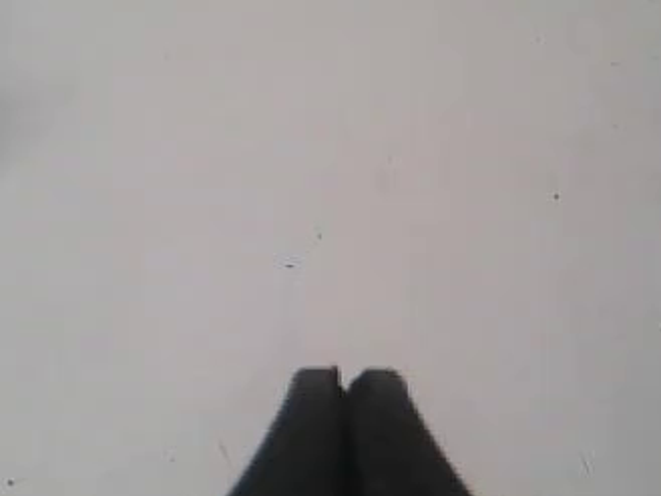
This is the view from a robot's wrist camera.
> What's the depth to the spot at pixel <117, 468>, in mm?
Roughly 280 mm.
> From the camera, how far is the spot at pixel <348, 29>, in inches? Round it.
About 16 in.
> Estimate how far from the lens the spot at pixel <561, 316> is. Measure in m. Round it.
0.28 m or so.
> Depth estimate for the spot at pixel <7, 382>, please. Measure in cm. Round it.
That's 31 cm.
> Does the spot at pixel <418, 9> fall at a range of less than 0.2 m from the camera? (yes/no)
No.
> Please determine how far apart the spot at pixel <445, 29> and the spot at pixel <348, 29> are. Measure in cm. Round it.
4 cm
